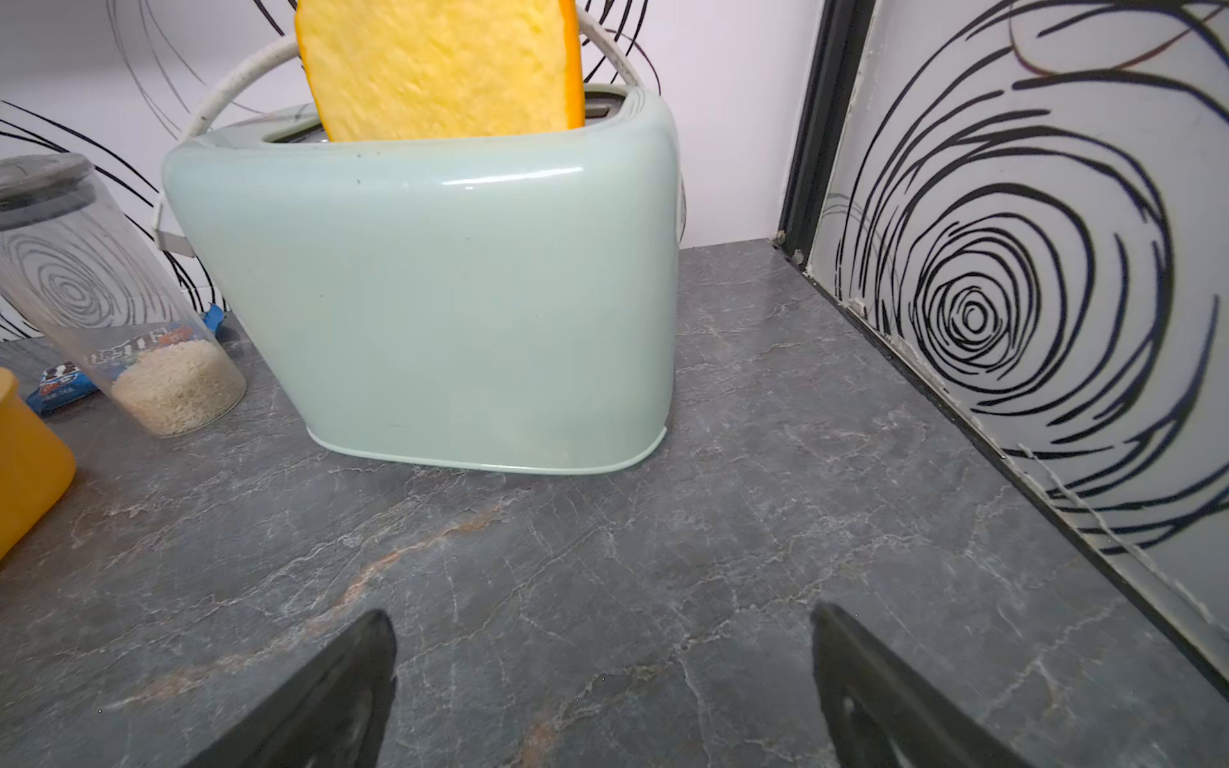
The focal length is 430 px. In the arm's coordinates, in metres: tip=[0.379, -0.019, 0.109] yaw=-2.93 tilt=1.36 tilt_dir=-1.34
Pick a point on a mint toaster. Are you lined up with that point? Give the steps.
Mint toaster: pixel (450, 281)
Spot straight below the gripper: (621, 759)
Gap right in the image ~ -0.060 m
Gap up in the image ~ 0.112 m
Image right, in the arm's axes = (cos(yaw), sin(yaw)) = (cos(-2.93), sin(-2.93)) = (-0.978, -0.210)
Image up, in the arm's axes = (-sin(yaw), cos(yaw)) = (0.210, -0.978)
Move = gap right * image right + gap up * image up = -0.060 * (-0.978, -0.210) + 0.112 * (0.210, -0.978) = (0.082, -0.097) m
Goal = tip + move = (0.379, -0.019) + (0.082, -0.097) = (0.461, -0.116) m
Distance to move = sqrt(0.082**2 + (-0.097)**2) = 0.127 m
Lined up (within 0.02 m)? 0.127 >= 0.02, so no
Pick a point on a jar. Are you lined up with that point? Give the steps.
Jar: pixel (164, 356)
Spot straight below the gripper: (621, 759)
Gap right in the image ~ -0.285 m
Gap up in the image ~ 0.177 m
Image right, in the arm's axes = (cos(yaw), sin(yaw)) = (cos(-2.93), sin(-2.93)) = (-0.978, -0.210)
Image up, in the arm's axes = (-sin(yaw), cos(yaw)) = (0.210, -0.978)
Move = gap right * image right + gap up * image up = -0.285 * (-0.978, -0.210) + 0.177 * (0.210, -0.978) = (0.316, -0.113) m
Goal = tip + move = (0.379, -0.019) + (0.316, -0.113) = (0.695, -0.132) m
Distance to move = sqrt(0.316**2 + (-0.113)**2) = 0.336 m
Lined up (within 0.02 m)? 0.336 >= 0.02, so no
